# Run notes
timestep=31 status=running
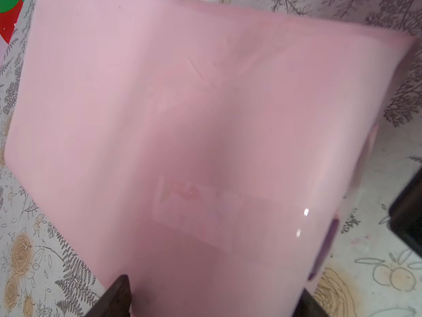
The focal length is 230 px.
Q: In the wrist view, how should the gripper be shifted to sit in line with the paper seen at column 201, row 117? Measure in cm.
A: 0.2 cm left, then 6.0 cm up.
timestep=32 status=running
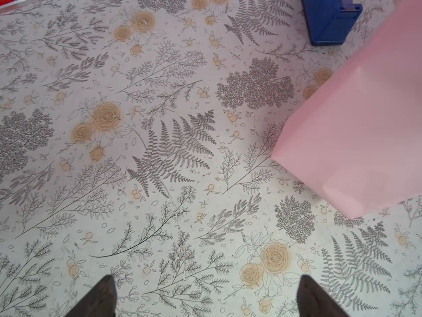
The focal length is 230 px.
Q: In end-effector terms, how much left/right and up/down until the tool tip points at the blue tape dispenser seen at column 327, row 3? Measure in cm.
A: 19.5 cm right, then 12.5 cm up.
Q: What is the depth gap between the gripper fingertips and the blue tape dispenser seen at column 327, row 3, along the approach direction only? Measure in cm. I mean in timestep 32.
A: 36.7 cm.
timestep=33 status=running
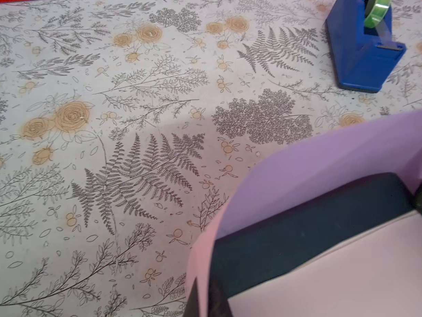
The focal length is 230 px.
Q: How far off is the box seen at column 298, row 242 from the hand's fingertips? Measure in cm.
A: 5.2 cm.
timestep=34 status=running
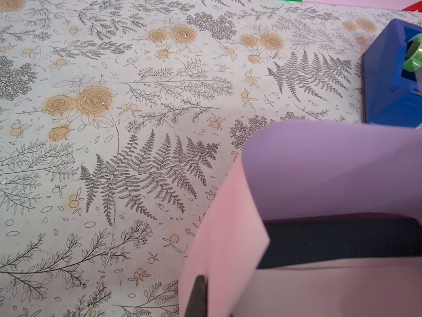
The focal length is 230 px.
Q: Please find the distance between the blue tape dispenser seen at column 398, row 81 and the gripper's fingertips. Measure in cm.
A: 35.1 cm.
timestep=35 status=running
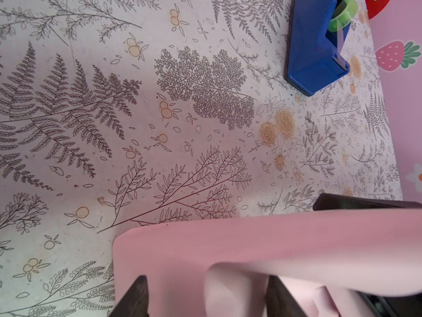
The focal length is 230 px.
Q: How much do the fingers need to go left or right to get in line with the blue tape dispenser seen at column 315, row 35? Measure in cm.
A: 15.0 cm right.
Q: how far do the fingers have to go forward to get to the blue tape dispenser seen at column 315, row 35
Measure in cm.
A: 28.4 cm.
